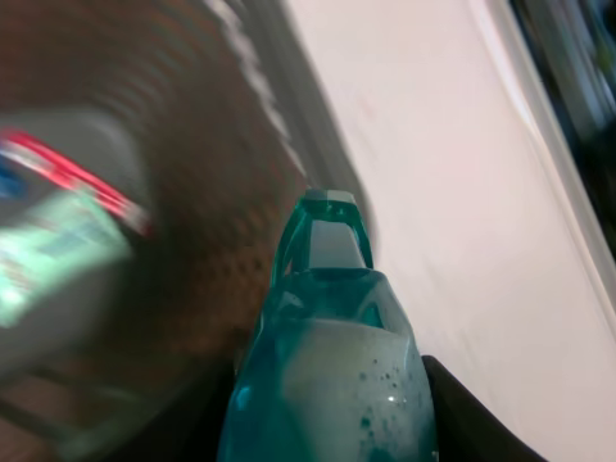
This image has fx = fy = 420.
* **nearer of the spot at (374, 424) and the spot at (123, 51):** the spot at (374, 424)
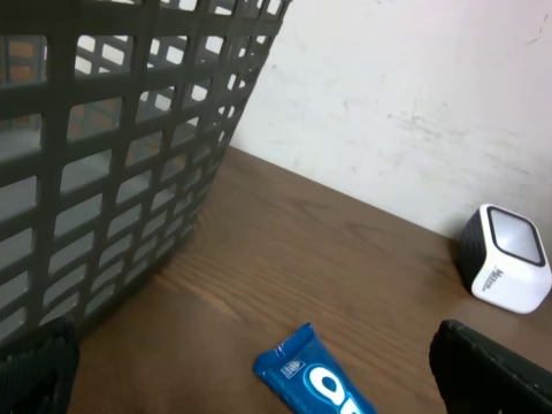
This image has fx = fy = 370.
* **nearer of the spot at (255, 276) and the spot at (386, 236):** the spot at (255, 276)
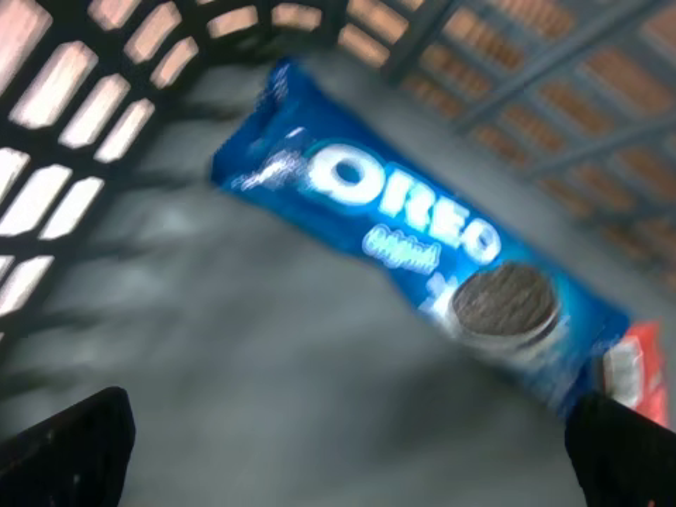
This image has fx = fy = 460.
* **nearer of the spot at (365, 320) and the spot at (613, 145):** the spot at (613, 145)
